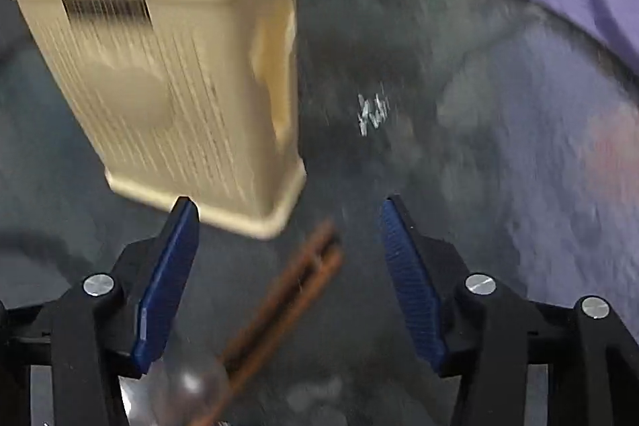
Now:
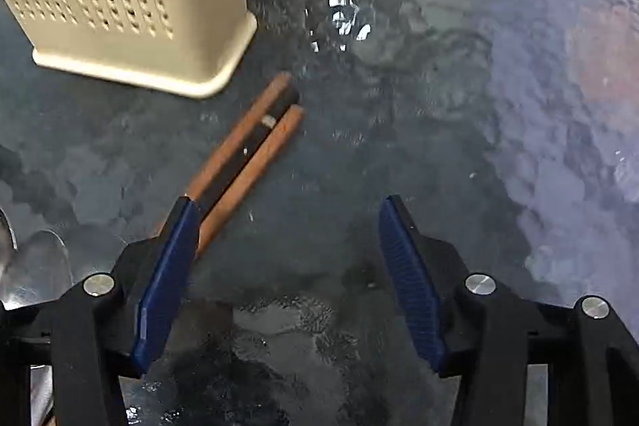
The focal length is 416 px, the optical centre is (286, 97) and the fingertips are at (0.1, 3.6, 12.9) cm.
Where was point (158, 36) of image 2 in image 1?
[231, 191]
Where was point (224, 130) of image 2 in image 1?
[281, 265]
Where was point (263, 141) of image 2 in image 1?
[314, 279]
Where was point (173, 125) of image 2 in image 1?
[237, 258]
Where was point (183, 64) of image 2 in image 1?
[249, 211]
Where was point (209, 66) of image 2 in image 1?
[269, 213]
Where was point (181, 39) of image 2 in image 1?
[249, 194]
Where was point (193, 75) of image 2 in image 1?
[256, 219]
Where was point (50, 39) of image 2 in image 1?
[125, 169]
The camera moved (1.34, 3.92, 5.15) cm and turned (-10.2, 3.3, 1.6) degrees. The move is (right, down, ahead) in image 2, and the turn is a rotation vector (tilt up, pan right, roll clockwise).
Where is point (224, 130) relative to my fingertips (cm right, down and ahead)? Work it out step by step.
Match in image 1: (281, 265)
Lens distortion: too large to triangulate
Estimated depth ≈ 18.2 cm
Right of the camera = (x − centre x) × depth ÷ focal length = (224 − 286) × 18.2 ÷ 416 = -2.7 cm
Down from the camera = (y − centre y) × depth ÷ focal length = (130 − 97) × 18.2 ÷ 416 = 1.4 cm
From the fingertips = (right, down, depth) − fingertips = (-2.7, 1.4, 18.2) − (0.1, 3.6, 12.9) = (-2.8, -2.2, 5.3) cm
Is that point where the fingertips would close? no
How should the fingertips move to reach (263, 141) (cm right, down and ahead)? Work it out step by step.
Match in image 1: (314, 279)
Lens distortion: too large to triangulate
Estimated depth ≈ 16.8 cm
Right of the camera = (x − centre x) × depth ÷ focal length = (263 − 286) × 16.8 ÷ 416 = -0.9 cm
Down from the camera = (y − centre y) × depth ÷ focal length = (141 − 97) × 16.8 ÷ 416 = 1.8 cm
From the fingertips = (right, down, depth) − fingertips = (-0.9, 1.8, 16.8) − (0.1, 3.6, 12.9) = (-1.0, -1.8, 3.9) cm
Is that point where the fingertips would close? no
